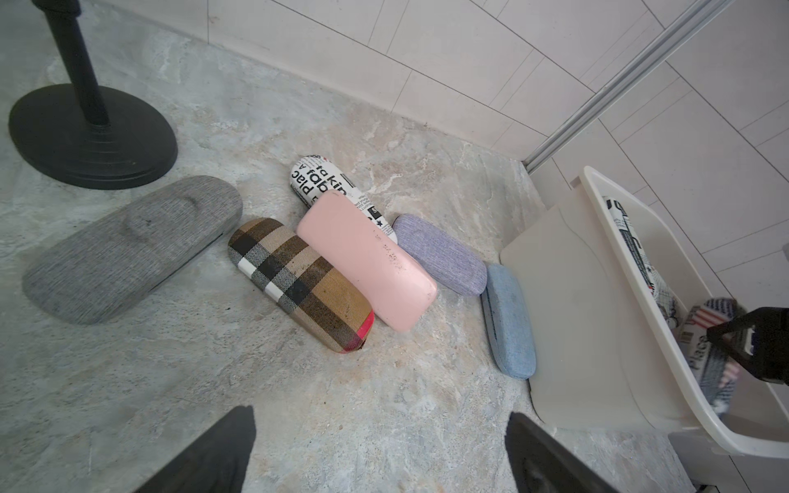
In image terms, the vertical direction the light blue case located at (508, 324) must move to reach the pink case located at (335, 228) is up.
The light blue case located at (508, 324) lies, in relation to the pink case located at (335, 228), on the right side of it in the image.
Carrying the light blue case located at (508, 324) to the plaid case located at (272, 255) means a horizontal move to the left in the frame.
